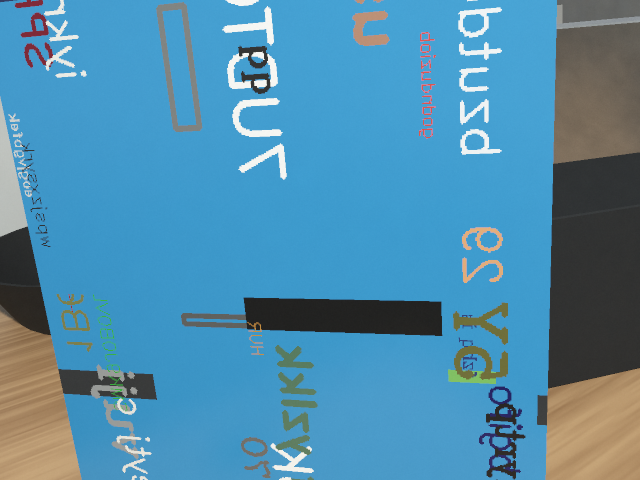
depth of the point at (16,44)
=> 18.6 centimeters
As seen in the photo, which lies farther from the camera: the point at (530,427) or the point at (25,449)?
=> the point at (25,449)
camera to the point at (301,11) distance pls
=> 16.4 centimeters
